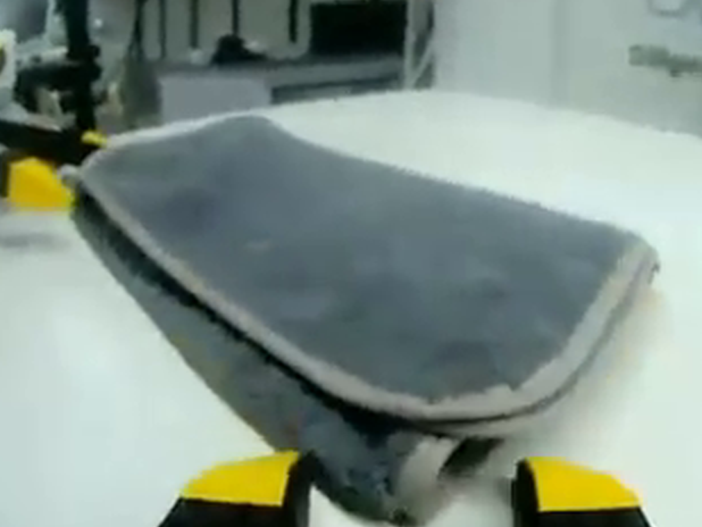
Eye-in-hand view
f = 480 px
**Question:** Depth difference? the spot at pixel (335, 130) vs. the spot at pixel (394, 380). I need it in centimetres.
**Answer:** 45.3 cm.

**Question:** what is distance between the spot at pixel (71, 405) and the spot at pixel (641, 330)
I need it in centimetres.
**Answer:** 23.5 cm.

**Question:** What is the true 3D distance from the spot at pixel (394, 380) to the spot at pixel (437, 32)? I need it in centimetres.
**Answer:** 279.1 cm.

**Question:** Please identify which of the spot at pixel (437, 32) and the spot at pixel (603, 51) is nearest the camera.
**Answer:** The spot at pixel (603, 51).

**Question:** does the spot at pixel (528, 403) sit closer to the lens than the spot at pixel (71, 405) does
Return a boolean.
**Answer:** True

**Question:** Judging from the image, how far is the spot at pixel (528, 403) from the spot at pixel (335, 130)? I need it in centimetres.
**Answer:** 51.2 cm.

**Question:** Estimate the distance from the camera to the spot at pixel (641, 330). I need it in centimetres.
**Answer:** 18.7 cm.

